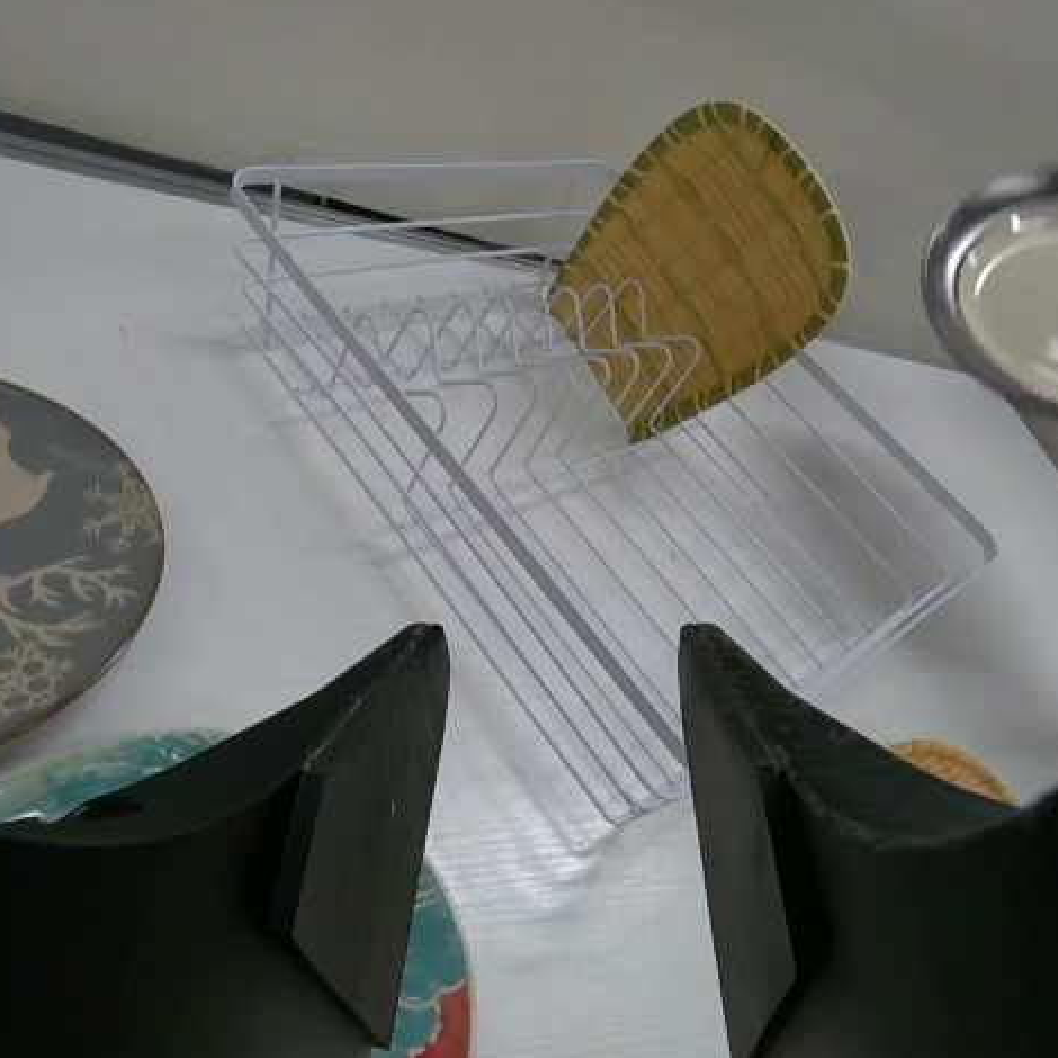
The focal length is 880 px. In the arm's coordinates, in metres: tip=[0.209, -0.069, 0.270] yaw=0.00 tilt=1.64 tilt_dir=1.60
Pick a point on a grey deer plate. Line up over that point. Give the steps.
Grey deer plate: pixel (14, 527)
Going straight down, the gripper lands at: (299, 1035)
Gap right in the image: about -0.171 m
Gap up in the image: about 0.184 m
Image right, in the arm's axes = (cos(yaw), sin(yaw)) = (cos(0.00), sin(0.00)) = (1.000, 0.000)
Image up, in the arm's axes = (-sin(yaw), cos(yaw)) = (0.000, 1.000)
Move = gap right * image right + gap up * image up = -0.171 * (1.000, 0.000) + 0.184 * (0.000, 1.000) = (-0.171, 0.184) m
New position = tip + move = (0.209, -0.069) + (-0.171, 0.184) = (0.038, 0.115) m
Length of the move = sqrt((-0.171)^2 + 0.184^2) = 0.251 m
Lined up before the move (within 0.02 m)? 0.251 >= 0.02, so no
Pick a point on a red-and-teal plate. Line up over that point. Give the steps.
Red-and-teal plate: pixel (435, 1002)
Going straight down, the gripper lands at: (299, 1035)
Gap right in the image: about 0.048 m
Gap up in the image: about 0.013 m
Image right, in the arm's axes = (cos(yaw), sin(yaw)) = (cos(0.00), sin(0.00)) = (1.000, 0.000)
Image up, in the arm's axes = (-sin(yaw), cos(yaw)) = (0.000, 1.000)
Move = gap right * image right + gap up * image up = 0.048 * (1.000, 0.000) + 0.013 * (0.000, 1.000) = (0.048, 0.013) m
New position = tip + move = (0.209, -0.069) + (0.048, 0.013) = (0.257, -0.056) m
Length of the move = sqrt(0.048^2 + 0.013^2) = 0.050 m
Lined up before the move (within 0.02 m)? 0.050 >= 0.02, so no
